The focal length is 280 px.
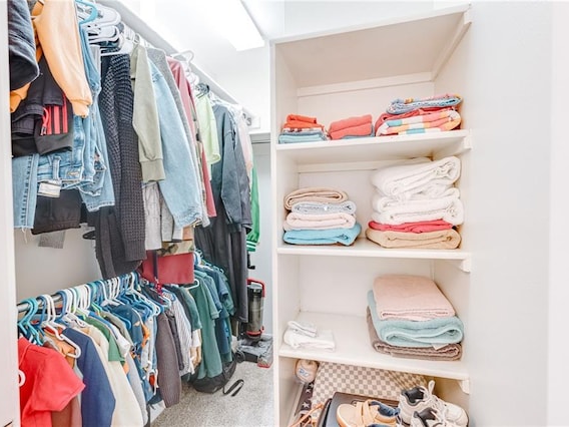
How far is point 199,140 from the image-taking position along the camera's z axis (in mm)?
1231

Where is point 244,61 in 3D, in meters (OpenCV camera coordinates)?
(-0.32, -1.20, 2.19)

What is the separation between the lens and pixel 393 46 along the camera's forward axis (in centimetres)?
95

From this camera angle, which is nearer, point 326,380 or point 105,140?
point 105,140

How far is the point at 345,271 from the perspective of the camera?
1252 millimetres

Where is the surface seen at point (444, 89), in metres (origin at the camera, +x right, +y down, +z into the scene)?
(0.58, -0.45, 1.04)

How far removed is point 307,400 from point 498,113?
3.91 ft

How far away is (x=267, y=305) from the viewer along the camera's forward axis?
2180 mm

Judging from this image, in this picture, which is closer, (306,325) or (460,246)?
(460,246)

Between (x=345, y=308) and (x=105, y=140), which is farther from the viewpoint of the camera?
(x=345, y=308)

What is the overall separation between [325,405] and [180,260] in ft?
2.55

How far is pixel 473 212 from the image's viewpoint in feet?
2.66

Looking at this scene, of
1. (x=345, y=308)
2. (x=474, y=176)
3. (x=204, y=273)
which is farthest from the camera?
(x=204, y=273)

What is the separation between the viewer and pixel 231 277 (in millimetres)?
1769

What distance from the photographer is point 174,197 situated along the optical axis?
0.97m

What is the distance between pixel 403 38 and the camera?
2.98ft

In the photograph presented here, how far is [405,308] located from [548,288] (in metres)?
0.50

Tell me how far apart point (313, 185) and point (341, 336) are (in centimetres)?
63

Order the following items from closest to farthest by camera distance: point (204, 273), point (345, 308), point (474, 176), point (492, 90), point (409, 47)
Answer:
point (492, 90), point (474, 176), point (409, 47), point (345, 308), point (204, 273)

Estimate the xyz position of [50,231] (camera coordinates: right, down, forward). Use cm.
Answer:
(-76, 6, 88)

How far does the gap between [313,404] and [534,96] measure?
1.12 metres

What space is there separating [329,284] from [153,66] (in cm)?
113

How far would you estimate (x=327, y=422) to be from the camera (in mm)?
872
